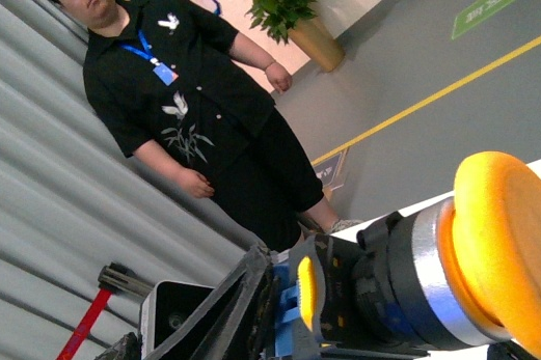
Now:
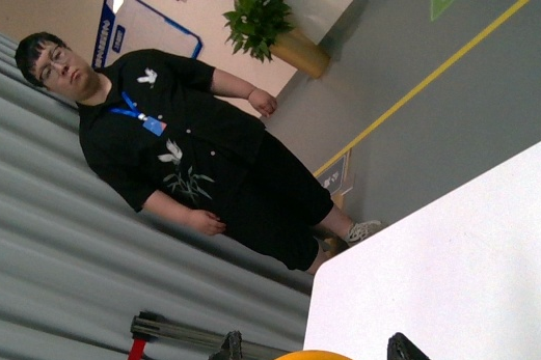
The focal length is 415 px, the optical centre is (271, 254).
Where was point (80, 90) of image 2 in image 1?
[95, 17]
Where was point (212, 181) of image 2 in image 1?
[211, 144]
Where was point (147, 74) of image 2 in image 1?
[169, 19]
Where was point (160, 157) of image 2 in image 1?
[164, 107]
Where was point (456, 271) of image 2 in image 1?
hidden
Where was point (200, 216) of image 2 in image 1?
[191, 176]
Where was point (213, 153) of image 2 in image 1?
[219, 116]
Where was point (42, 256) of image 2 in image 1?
[19, 183]
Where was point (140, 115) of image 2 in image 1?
[153, 59]
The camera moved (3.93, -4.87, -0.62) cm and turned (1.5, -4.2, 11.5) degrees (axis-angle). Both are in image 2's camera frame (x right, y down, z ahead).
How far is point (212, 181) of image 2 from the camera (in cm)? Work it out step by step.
In image 1: (211, 144)
Lens distortion: small
With the camera's turn undone = (211, 144) rotated by (-1.5, 4.2, -11.5) degrees = (223, 167)
Shift in y = 167 - 181 = -14 px
Pixels from centre = 167 - 254 = -87 px
Depth = (focal length × move down - pixels from centre × move ahead) / shift = (415 × (-4.87) - (-87) × (-0.62)) / (-14) = (-2021.05 - 53.94) / (-14) = -2074.99 / (-14) = 148.2 cm
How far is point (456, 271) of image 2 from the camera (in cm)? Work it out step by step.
In image 1: hidden, so can't triangulate
Estimated depth ≈ 49.9 cm
